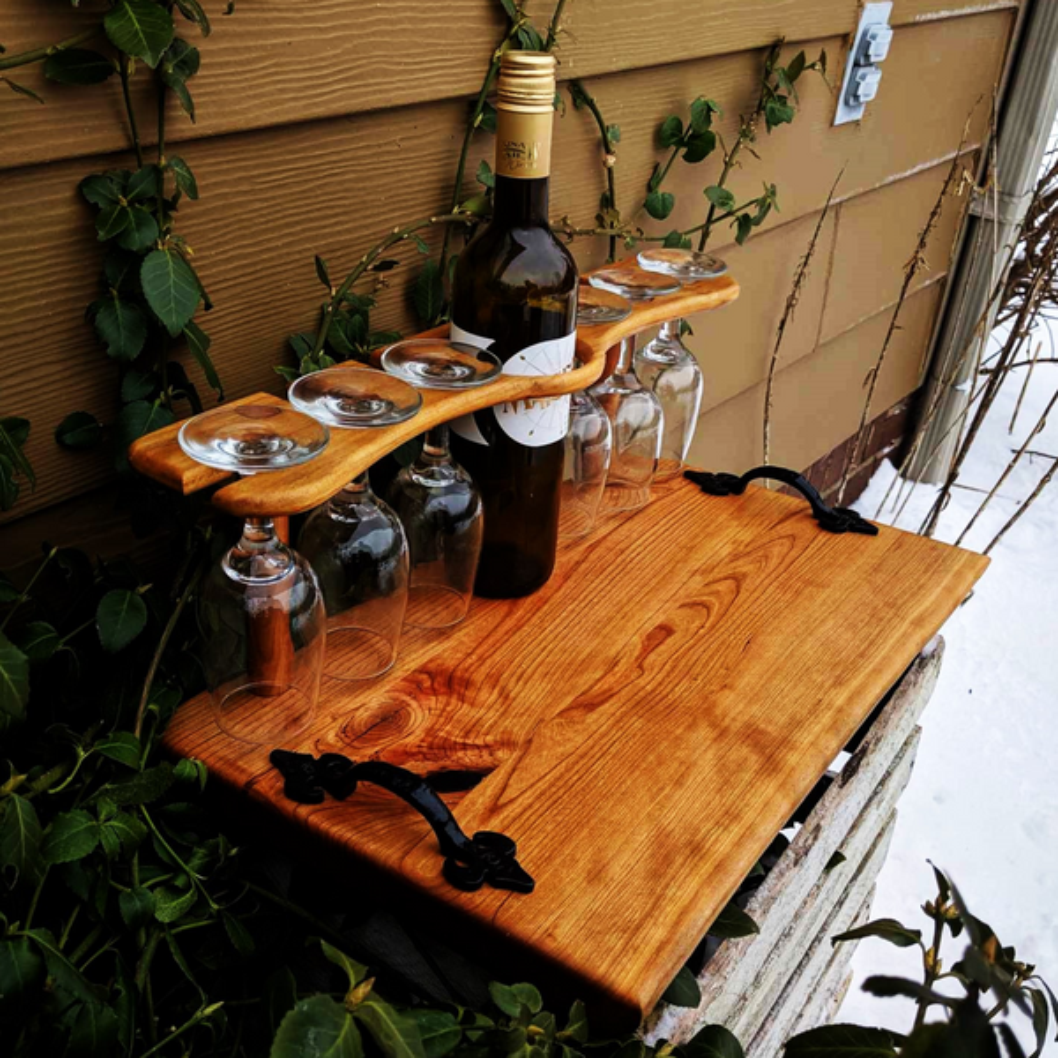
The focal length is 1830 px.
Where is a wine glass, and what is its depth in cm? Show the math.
Pixel: (260, 584)
Edge pixels: (253, 404), (263, 743)
Span in pixels = √((263 − 253)² + (743 − 404)²) = 339 px
True span ≈ 17.1 cm
Depth = focal length × true span / span in pixels = 1830 × 17.1 / 339 = 92.3 cm
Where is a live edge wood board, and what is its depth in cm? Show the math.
Pixel: (619, 729)
Edge pixels: (323, 870), (986, 559)
Span in pixels = √((986 − 323)² + (870 − 559)²) = 732 px
True span ≈ 39.5 cm
Depth = focal length × true span / span in pixels = 1830 × 39.5 / 732 = 98.8 cm
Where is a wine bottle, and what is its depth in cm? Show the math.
Pixel: (521, 337)
Edge pixels: (515, 596), (521, 52)
Span in pixels = √((521 − 515)² + (596 − 52)²) = 544 px
True span ≈ 29.8 cm
Depth = focal length × true span / span in pixels = 1830 × 29.8 / 544 = 100.2 cm
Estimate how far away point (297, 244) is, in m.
1.086
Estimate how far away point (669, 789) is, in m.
0.941
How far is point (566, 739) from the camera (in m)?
0.971
